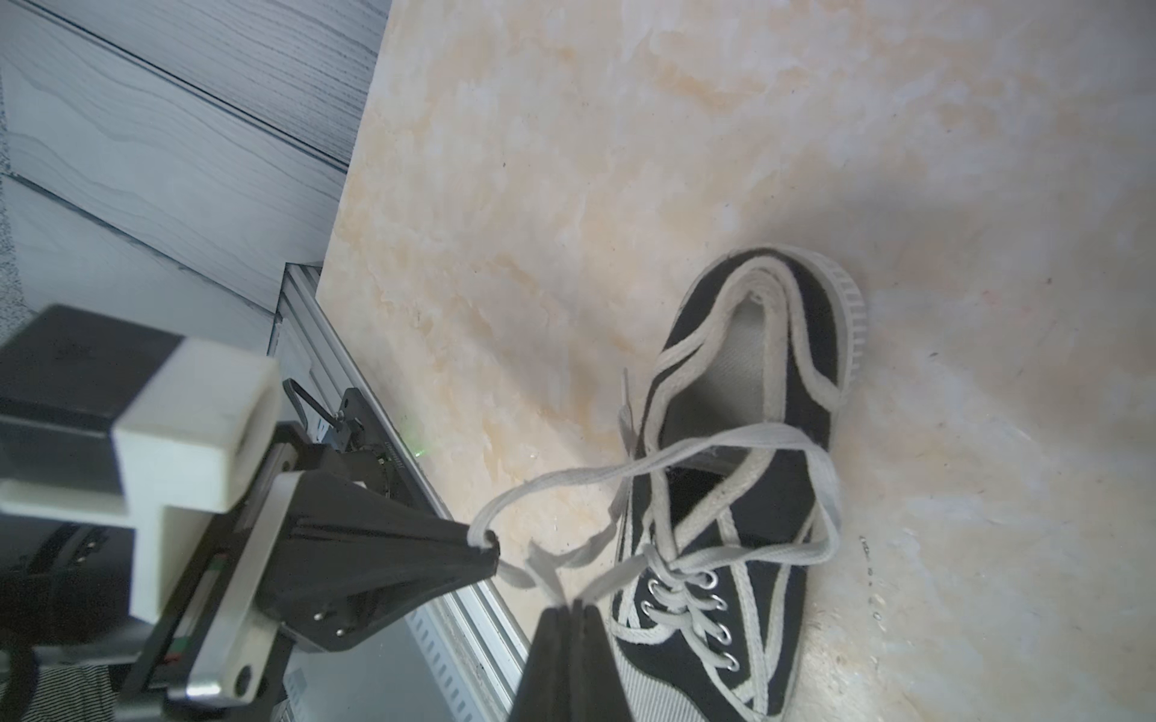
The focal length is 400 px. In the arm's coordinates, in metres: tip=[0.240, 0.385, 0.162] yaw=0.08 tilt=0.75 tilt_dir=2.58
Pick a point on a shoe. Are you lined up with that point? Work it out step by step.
Shoe: at (728, 524)
Where the gripper would land if lowered vertically: (679, 526)
Offset right in the picture ≈ 0.015 m
Offset up in the picture ≈ 0.002 m
Picture right, in the arm's axes = (cos(yaw), sin(yaw)) = (cos(0.08), sin(0.08)) = (0.997, 0.080)
Picture up, in the arm's axes = (-sin(yaw), cos(yaw)) = (-0.080, 0.997)
Move = offset right · picture right + offset up · picture up = 0.015 · (0.997, 0.080) + 0.002 · (-0.080, 0.997) = (0.015, 0.003) m
New position = tip + move = (0.240, 0.385) + (0.015, 0.003) = (0.255, 0.388) m
Distance to move = √(0.015² + 0.003²) = 0.015 m
Lined up (within 0.02 m)? 0.015 < 0.02, so yes
